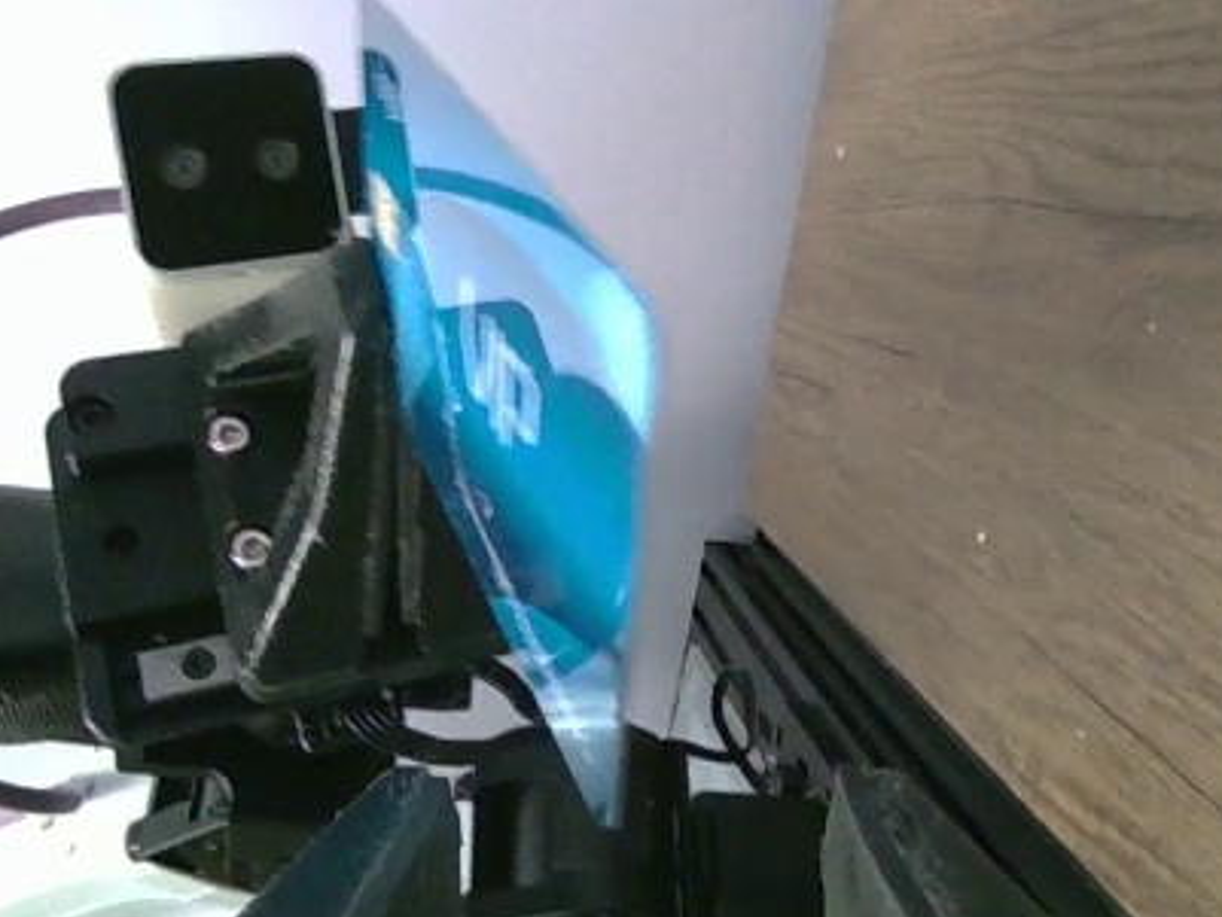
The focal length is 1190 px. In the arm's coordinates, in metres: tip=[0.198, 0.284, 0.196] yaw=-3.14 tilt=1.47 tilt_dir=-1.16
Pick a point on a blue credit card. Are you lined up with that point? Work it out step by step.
Blue credit card: pixel (525, 336)
Spot straight below the gripper: right of the picture
Offset right in the picture ≈ 0.012 m (measured in the arm's xy plane; from this camera angle, the point appears left of the landing spot)
Offset up in the picture ≈ 0.042 m
Picture right, in the arm's axes = (cos(yaw), sin(yaw)) = (cos(-3.14), sin(-3.14)) = (-1.000, -0.002)
Picture up, in the arm's axes = (-sin(yaw), cos(yaw)) = (0.002, -1.000)
Move = offset right × picture right + offset up × picture up = 0.012 × (-1.000, -0.002) + 0.042 × (0.002, -1.000) = (-0.012, -0.042) m
Target = tip + move = (0.198, 0.284) + (-0.012, -0.042) = (0.186, 0.242) m
Length of the move = √((-0.012)² + (-0.042)²) = 0.044 m
Lined up (within 0.02 m)? 0.044 ≥ 0.02, so no
